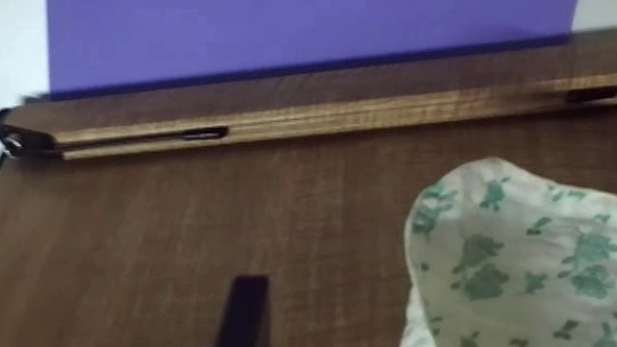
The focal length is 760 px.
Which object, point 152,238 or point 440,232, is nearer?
point 440,232

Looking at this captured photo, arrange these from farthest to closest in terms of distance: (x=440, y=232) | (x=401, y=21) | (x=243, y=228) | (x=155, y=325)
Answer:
1. (x=401, y=21)
2. (x=243, y=228)
3. (x=155, y=325)
4. (x=440, y=232)

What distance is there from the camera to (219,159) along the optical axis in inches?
14.21

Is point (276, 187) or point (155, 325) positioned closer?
point (155, 325)

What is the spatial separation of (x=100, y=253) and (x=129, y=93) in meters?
0.098

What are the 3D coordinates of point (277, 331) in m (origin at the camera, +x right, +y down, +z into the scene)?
(-0.011, 0.058, 0.276)

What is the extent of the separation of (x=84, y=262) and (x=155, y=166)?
0.203 ft

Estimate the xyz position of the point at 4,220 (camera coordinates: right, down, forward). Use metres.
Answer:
(-0.139, 0.022, 0.355)

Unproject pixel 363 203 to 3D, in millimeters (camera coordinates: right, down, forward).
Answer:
(23, 13, 320)

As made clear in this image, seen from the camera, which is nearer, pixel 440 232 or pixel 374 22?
pixel 440 232

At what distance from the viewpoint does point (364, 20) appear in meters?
0.378

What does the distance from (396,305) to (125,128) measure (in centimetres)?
16.1

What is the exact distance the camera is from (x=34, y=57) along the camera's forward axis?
40.8 centimetres

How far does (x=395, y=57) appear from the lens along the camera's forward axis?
38.2cm

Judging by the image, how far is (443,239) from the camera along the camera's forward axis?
0.851 feet

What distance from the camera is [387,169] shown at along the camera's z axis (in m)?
0.335

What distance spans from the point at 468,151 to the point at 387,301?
0.090 meters

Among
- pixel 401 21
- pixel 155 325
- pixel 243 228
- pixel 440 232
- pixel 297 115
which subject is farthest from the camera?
pixel 401 21

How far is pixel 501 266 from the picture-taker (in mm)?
258

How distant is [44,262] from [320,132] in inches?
5.26

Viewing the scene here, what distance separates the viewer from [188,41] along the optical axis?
0.393m

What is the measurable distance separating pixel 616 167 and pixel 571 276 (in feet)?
0.243

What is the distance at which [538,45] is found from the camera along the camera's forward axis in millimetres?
371
